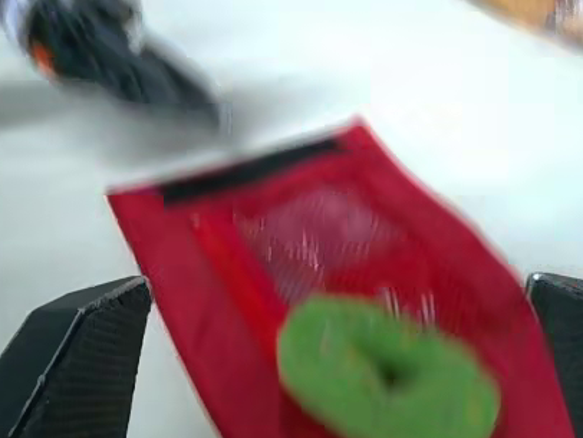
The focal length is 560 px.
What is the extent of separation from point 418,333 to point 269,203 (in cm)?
13.0

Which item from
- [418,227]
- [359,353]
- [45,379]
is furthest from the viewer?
[418,227]

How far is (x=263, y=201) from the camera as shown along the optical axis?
33.5 centimetres

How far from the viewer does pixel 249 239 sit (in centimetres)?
30.9

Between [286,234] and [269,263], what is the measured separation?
0.084 ft

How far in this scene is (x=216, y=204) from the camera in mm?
330

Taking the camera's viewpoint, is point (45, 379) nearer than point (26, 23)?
Yes

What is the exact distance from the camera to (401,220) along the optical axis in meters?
0.330

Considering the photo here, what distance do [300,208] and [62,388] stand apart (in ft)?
0.889

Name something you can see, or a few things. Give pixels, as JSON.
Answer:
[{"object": "green ring", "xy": [389, 379]}]

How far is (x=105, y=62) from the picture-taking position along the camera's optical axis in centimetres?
31.5

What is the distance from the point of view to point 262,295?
0.275m

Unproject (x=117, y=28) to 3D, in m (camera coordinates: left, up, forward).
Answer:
(0.097, 0.105, 0.318)

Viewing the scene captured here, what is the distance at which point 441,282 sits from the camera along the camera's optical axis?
291 millimetres

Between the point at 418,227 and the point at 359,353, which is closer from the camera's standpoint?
the point at 359,353

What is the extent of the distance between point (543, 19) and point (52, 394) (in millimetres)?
597

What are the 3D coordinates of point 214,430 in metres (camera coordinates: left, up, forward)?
(0.032, -0.088, 0.226)

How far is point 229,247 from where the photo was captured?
0.991 feet
